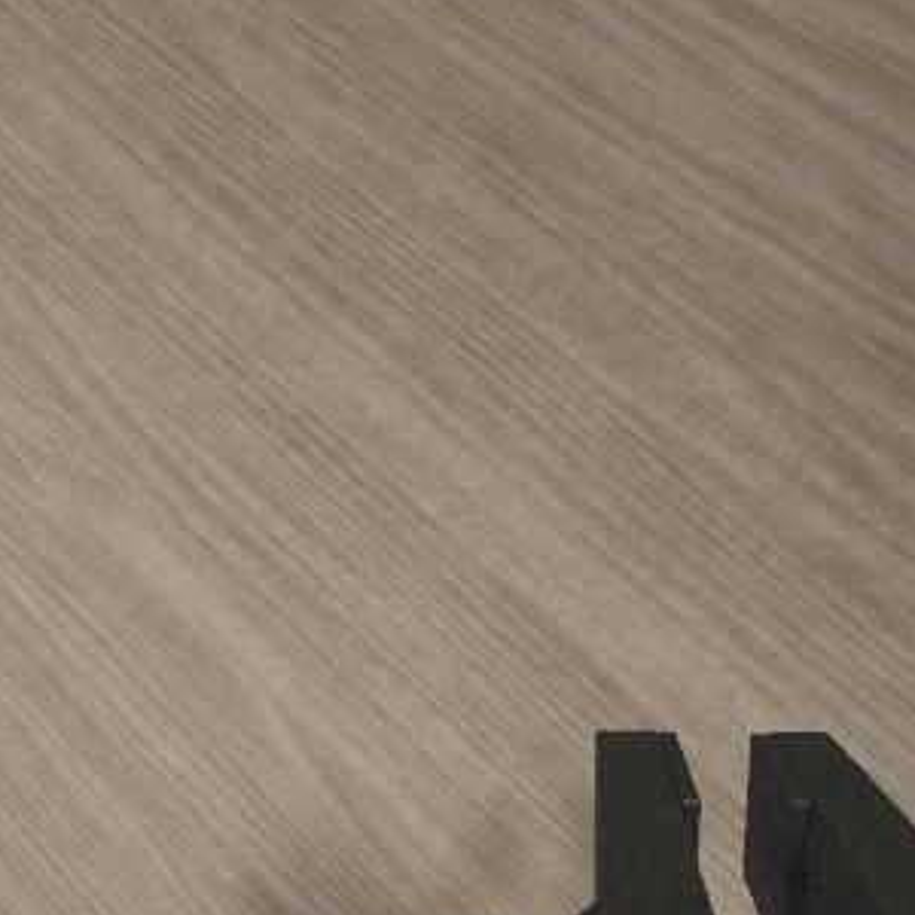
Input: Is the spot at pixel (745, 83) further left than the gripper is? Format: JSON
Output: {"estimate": false}
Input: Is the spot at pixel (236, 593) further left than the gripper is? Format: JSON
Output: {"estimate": true}
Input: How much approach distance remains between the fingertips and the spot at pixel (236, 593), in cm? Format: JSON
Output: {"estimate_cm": 11.9}
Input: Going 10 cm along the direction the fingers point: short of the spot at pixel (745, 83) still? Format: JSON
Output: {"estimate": false}
